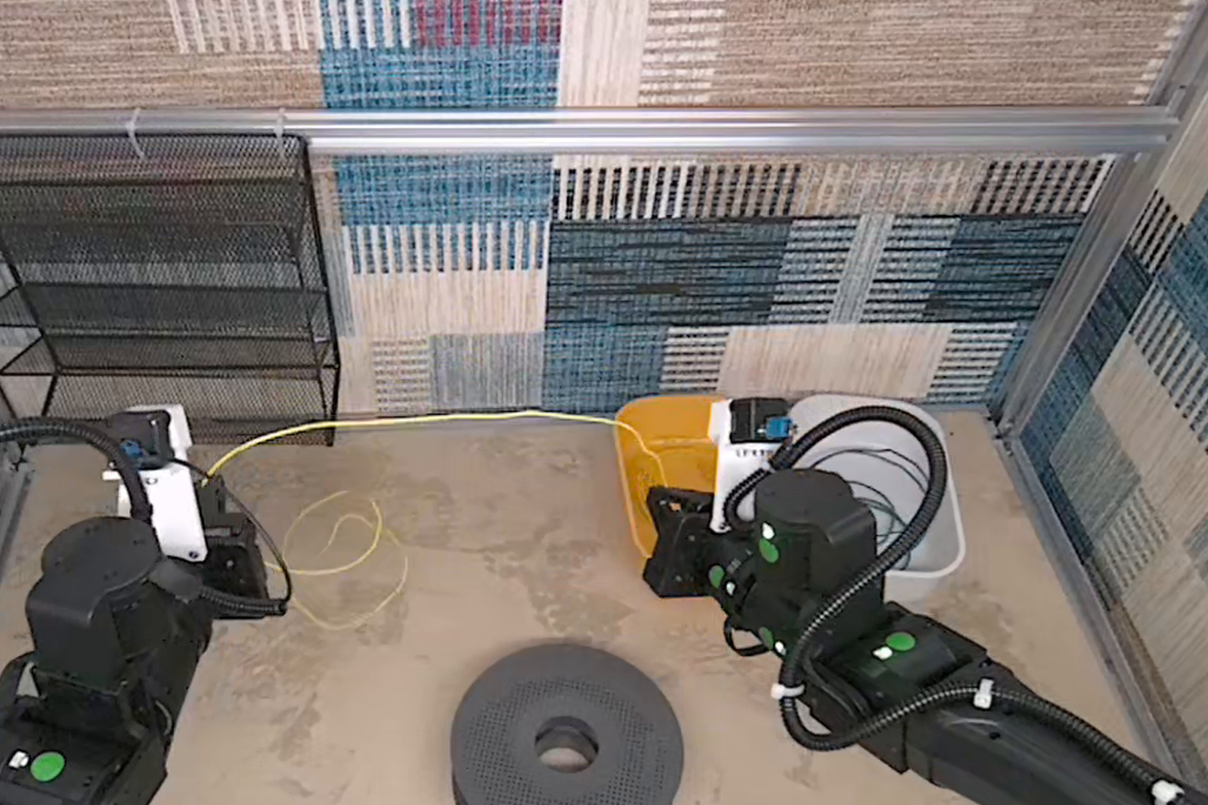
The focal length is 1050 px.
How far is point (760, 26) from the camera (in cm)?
92.8
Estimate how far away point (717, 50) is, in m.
0.944
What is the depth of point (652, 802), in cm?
88.1
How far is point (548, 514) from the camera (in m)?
1.148
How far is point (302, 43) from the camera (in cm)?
92.5
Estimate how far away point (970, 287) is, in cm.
116.2
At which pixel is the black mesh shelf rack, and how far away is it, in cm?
(119, 290), 112.3 cm
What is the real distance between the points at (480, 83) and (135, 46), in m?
0.307
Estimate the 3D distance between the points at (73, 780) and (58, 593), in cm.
8.9
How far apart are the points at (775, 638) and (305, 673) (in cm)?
50.7
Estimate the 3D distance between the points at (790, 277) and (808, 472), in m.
0.587
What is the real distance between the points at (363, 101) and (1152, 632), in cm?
93.0
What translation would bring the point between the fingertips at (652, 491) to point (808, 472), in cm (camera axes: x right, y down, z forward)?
6.3, -0.6, -18.3
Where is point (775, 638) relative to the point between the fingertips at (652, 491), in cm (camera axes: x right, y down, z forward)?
4.9, 9.7, -16.2
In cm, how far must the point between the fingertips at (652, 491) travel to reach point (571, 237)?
39.8
